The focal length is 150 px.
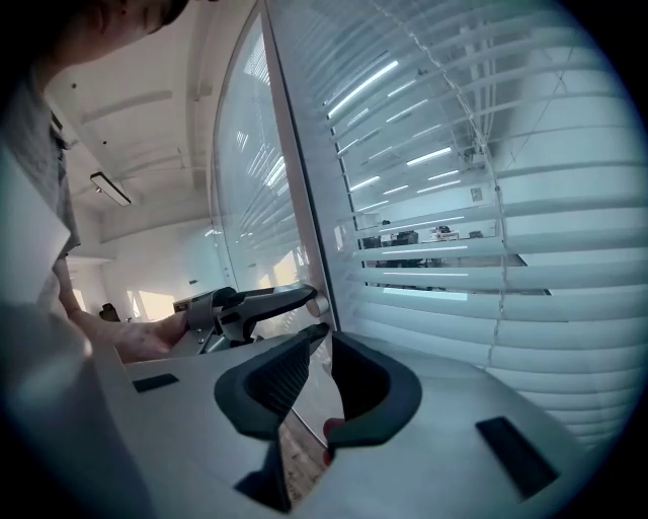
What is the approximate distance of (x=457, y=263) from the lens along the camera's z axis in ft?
0.332

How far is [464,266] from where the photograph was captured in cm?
9.6

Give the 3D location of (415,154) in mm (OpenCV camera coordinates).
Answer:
(81, -91, 104)

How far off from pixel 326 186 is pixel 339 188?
18 millimetres

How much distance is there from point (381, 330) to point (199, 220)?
4.360 meters

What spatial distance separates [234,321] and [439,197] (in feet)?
0.736

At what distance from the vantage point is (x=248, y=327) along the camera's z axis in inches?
5.80

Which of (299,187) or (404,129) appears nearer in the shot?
(404,129)

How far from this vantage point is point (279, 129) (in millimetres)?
186

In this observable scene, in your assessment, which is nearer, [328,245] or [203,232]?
[328,245]

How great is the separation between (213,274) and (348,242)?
4193 millimetres

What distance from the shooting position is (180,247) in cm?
282.6

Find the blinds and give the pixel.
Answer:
(486, 232)

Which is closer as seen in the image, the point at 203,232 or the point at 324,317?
the point at 324,317

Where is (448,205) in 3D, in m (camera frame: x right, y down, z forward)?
(0.102, -0.044, 0.099)

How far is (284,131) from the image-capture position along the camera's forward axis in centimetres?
18.5

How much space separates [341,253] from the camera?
0.195 m

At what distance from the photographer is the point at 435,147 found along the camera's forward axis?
88mm
